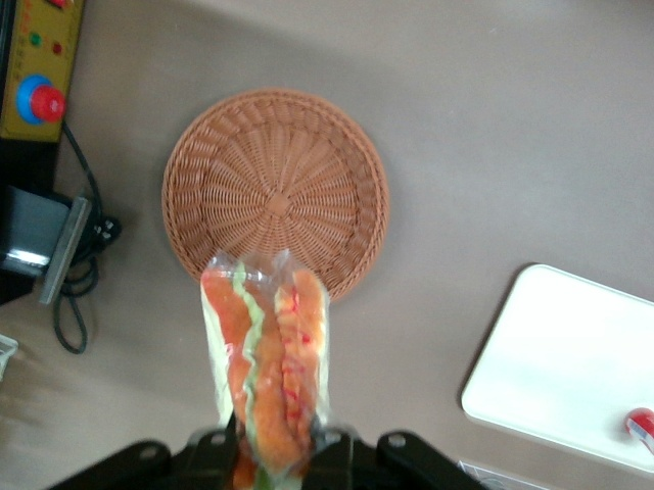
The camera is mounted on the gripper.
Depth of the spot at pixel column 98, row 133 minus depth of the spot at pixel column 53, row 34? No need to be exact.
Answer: Around 7 centimetres
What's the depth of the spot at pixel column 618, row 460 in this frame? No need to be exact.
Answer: Around 64 centimetres
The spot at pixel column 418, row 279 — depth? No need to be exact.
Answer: Around 58 centimetres
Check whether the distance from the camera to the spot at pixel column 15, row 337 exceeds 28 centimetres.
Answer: Yes
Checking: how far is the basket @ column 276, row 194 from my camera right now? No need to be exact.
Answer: Around 54 centimetres
